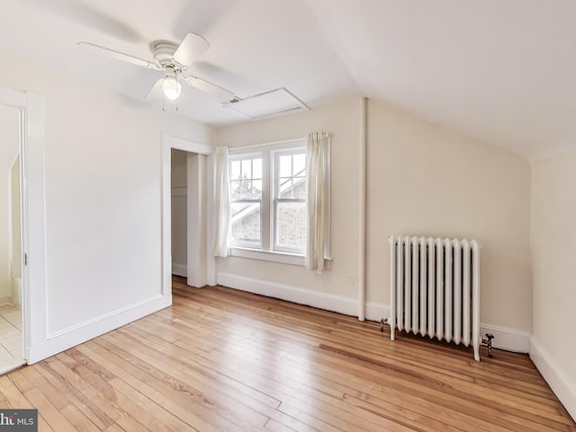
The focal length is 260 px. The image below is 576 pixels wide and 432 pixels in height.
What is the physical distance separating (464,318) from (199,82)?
112 inches

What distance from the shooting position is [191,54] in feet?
5.14

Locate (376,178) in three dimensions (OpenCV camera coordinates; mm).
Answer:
(941, -400, 2707)

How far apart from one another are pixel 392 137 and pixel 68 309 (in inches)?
136

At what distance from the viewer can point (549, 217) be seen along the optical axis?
1793mm

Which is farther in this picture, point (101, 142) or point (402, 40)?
point (101, 142)

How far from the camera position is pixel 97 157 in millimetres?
2495

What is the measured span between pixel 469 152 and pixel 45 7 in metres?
3.21

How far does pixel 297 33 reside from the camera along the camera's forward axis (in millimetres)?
1693

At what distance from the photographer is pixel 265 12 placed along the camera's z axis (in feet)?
4.94

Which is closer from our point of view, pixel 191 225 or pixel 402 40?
pixel 402 40

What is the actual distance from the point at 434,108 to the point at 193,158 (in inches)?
124

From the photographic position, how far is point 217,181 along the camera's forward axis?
147 inches

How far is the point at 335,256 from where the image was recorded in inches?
117

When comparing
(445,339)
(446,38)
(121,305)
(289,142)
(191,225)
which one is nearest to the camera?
(446,38)

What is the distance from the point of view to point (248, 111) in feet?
10.3

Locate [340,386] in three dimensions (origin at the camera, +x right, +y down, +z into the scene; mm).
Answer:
(366, 1185, 1764)

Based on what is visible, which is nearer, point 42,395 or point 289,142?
point 42,395

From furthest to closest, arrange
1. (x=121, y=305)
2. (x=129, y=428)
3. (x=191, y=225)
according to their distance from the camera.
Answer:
(x=191, y=225)
(x=121, y=305)
(x=129, y=428)

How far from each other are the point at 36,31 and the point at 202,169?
7.31ft

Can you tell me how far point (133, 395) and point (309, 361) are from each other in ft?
4.11

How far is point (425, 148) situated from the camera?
2453mm

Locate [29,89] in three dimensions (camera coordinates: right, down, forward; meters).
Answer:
(-2.04, -1.00, 2.05)
